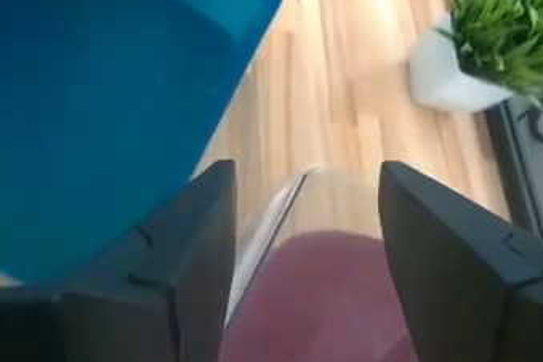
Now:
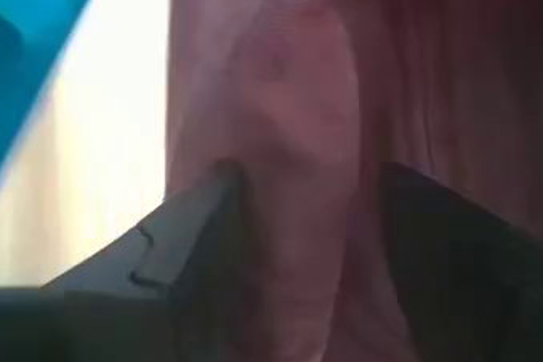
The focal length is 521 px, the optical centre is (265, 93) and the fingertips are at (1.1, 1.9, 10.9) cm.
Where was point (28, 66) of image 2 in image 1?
[237, 57]
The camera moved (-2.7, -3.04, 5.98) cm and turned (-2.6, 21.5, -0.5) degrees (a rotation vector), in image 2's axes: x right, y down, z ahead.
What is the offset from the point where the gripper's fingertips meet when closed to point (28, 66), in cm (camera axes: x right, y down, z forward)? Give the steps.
Match in image 1: (237, 57)
Lens distortion: small
Without the rotation = (237, 57) rotated by (2.6, -21.5, 0.5) degrees = (27, 27)
Parallax in y = 27 − 66 = -39 px
Pixels from centre = 27 − 93 = -66 px
Depth = (focal length × move down − pixels from centre × move ahead) ÷ parallax = (521 × (-3.04) − (-66) × 5.98) ÷ (-39) = (-1583.84 − (-394.68)) ÷ (-39) = -1189.16 ÷ (-39) = 30.5 cm
Right of the camera = (x − centre x) × depth ÷ focal length = (28 − 265) × 30.5 ÷ 521 = -13.9 cm
Down from the camera = (y − centre y) × depth ÷ focal length = (66 − 93) × 30.5 ÷ 521 = -1.6 cm
Offset = (right, down, depth) − fingertips = (-13.9, -1.6, 30.5) − (1.1, 1.9, 10.9) = (-15.0, -3.5, 19.6) cm
Between the fingers? no
